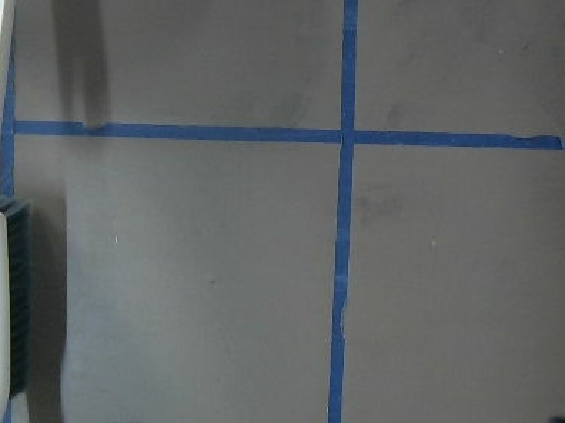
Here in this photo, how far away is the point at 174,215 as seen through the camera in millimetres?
480

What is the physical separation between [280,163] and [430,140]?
108 millimetres

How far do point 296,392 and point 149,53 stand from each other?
0.880ft

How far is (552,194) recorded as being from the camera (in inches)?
18.39

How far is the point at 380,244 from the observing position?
476mm

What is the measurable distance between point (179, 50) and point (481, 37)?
0.702 ft

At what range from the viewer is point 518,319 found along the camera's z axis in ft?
1.566

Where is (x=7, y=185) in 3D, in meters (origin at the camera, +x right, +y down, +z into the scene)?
(-0.199, -0.019, 0.482)

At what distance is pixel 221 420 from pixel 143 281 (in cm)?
11.9

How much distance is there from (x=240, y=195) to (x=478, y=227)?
173mm

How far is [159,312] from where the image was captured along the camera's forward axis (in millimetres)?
487

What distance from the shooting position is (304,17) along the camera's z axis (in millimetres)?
461

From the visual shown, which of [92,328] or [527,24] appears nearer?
[527,24]

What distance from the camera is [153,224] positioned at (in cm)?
48.1

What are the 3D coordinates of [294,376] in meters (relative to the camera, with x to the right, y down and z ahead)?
(0.009, 0.122, 0.488)

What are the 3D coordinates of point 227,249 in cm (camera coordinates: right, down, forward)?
(-4.0, 2.8, 48.1)

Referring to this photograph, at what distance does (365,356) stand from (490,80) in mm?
218

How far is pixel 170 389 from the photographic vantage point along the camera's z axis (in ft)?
1.618

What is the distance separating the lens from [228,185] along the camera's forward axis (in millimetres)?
476
